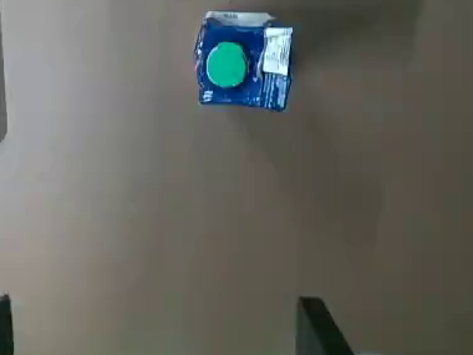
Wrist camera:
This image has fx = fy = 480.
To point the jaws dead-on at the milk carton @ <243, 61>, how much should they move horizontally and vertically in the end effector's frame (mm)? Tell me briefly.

It's 54 millimetres to the right and 85 millimetres up.

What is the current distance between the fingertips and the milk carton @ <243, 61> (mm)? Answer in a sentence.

The distance from the fingertips to the milk carton @ <243, 61> is 257 millimetres.

